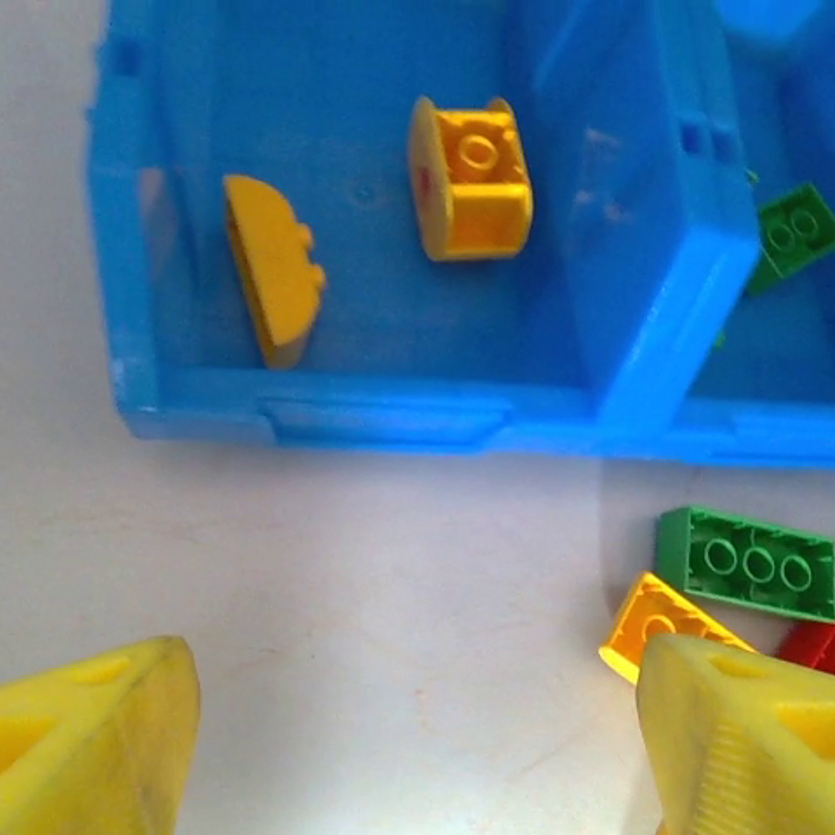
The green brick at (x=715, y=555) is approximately 3 cm in width.
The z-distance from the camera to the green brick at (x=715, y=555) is 26 cm.
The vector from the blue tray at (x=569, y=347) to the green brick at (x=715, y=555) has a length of 10 cm.
